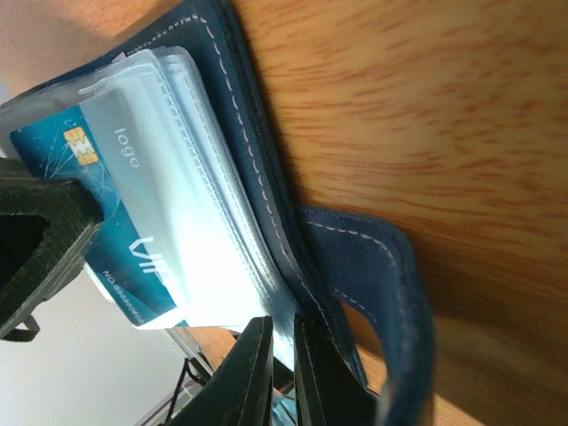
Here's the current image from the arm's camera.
| the point at (176, 176) vs the point at (117, 204) farther | the point at (117, 204) |
| the point at (377, 61) vs the point at (155, 344) farther | the point at (155, 344) |
| the point at (80, 408) vs the point at (159, 371) farther | the point at (159, 371) |
| camera depth of the point at (137, 46) | 7.6 centimetres |
| spatial distance the point at (159, 371) to the point at (80, 408) | 16.3 centimetres |
